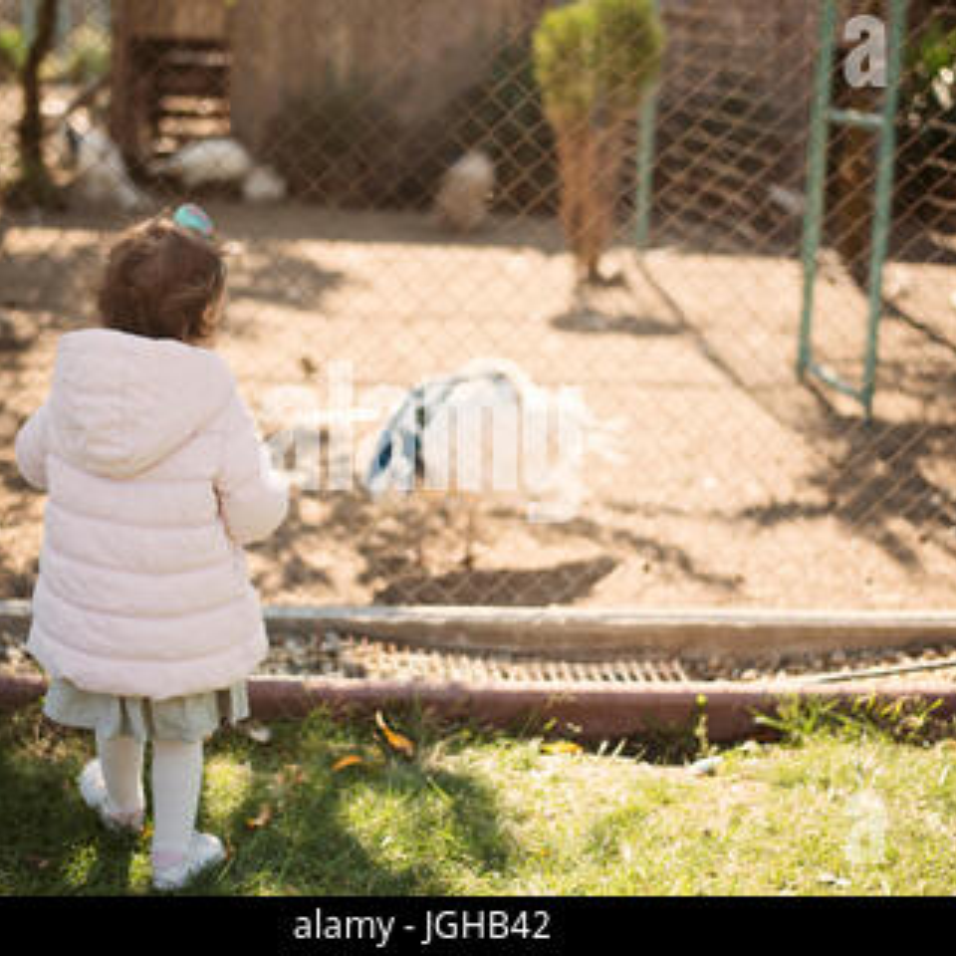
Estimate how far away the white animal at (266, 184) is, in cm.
1043.8
